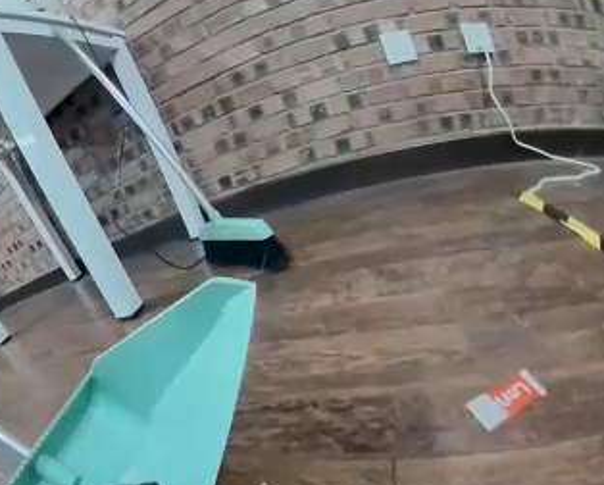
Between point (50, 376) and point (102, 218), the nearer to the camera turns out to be point (50, 376).
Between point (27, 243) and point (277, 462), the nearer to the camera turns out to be point (277, 462).
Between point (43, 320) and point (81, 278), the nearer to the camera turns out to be point (43, 320).
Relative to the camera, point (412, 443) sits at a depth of 20 cm.
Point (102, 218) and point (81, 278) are 32 cm apart.
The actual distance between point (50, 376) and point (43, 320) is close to 52 cm.
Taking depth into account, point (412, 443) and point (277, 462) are 11 cm apart.
